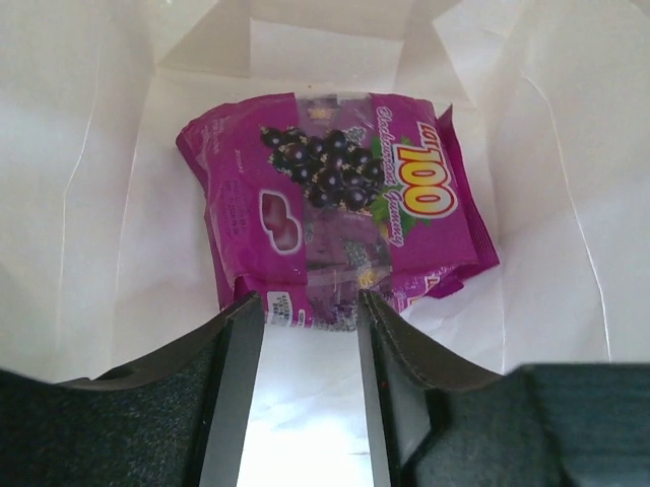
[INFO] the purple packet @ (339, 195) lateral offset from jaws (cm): right: 1.4
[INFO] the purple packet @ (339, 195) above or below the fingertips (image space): above
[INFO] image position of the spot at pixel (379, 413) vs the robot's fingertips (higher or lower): lower
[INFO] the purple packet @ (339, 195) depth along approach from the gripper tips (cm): 9.3
